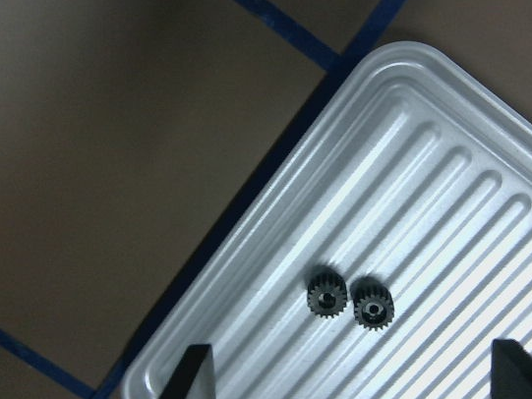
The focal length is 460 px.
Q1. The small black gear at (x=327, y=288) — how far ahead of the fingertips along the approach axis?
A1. 0.077 metres

